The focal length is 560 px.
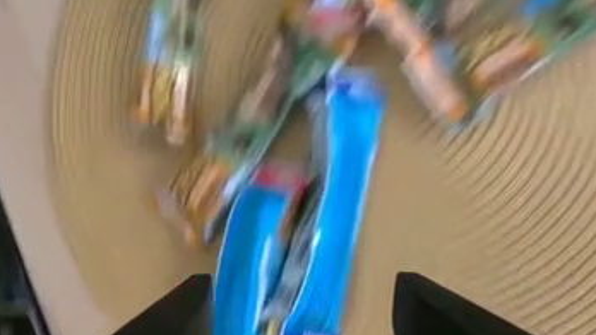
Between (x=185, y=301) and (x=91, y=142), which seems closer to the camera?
(x=185, y=301)

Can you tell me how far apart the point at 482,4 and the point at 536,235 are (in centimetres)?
11.2

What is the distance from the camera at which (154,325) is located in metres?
0.078

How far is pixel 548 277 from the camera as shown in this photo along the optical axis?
0.259 metres

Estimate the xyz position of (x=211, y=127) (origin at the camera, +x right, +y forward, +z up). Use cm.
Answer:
(-4.7, 29.7, 2.1)

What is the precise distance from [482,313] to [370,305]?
0.193 metres

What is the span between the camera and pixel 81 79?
320 millimetres

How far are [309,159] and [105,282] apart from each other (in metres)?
0.135

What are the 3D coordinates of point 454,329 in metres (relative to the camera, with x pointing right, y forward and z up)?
(0.022, 0.079, -0.023)

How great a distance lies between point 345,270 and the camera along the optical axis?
264 mm

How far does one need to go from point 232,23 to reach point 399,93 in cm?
9.7

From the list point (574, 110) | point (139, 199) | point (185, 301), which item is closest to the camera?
point (185, 301)

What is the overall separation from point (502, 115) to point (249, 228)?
5.17 inches

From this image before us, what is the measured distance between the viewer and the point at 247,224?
0.887 feet

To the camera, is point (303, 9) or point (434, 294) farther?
point (303, 9)

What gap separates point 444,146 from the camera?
10.84 inches

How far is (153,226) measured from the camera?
300 mm

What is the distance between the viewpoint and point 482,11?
27.6 cm

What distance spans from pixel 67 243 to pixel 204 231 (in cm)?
8.7

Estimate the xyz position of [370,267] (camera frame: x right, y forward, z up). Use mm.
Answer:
(35, 275, -49)

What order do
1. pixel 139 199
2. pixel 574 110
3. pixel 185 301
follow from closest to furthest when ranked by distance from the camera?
pixel 185 301 < pixel 574 110 < pixel 139 199

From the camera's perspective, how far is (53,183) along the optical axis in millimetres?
316
